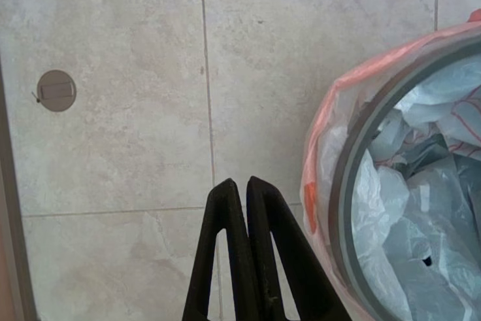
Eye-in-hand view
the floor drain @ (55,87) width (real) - 6.1 cm
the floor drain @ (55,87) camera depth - 62.6 cm
